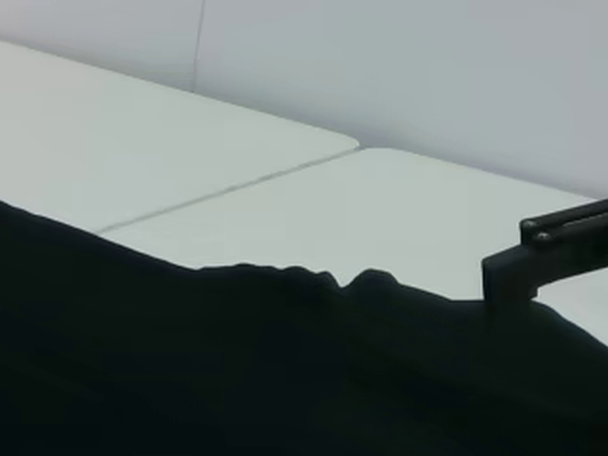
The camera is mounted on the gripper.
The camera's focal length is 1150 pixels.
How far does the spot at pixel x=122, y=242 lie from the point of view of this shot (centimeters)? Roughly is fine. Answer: 58 centimeters
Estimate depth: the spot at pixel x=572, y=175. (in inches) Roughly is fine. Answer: 32 inches
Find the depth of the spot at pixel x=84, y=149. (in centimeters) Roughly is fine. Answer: 72 centimeters
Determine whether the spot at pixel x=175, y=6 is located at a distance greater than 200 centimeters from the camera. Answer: no
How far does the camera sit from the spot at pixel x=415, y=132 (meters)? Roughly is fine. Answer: 0.86 meters
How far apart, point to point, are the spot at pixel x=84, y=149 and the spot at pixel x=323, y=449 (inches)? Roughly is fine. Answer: 15 inches
